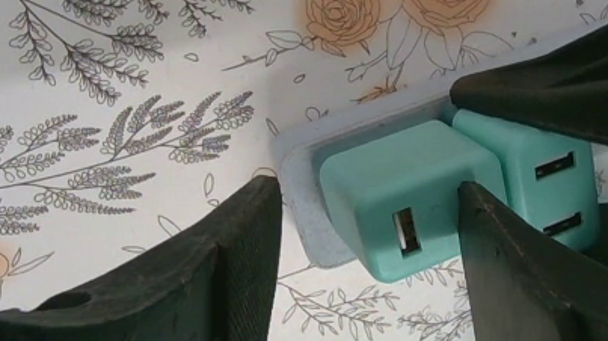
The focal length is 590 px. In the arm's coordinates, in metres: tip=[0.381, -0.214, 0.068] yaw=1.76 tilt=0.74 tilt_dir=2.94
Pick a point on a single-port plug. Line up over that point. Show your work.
Single-port plug: pixel (391, 192)
Spot straight below the gripper: (367, 191)
Gap right in the image ≈ 0.003 m
Gap up in the image ≈ 0.001 m
Image right, in the arm's axes = (cos(yaw), sin(yaw)) = (cos(1.76), sin(1.76)) = (-0.188, 0.982)
Image up, in the arm's axes = (-sin(yaw), cos(yaw)) = (-0.982, -0.188)
Move = gap right × image right + gap up × image up = 0.003 × (-0.188, 0.982) + 0.001 × (-0.982, -0.188) = (-0.002, 0.003) m
Target = tip + move = (0.381, -0.214) + (-0.002, 0.003) = (0.379, -0.211) m
Distance to move = √((-0.002)² + 0.003²) = 0.004 m
Already lined up (within 0.02 m)? 0.004 < 0.02, so yes
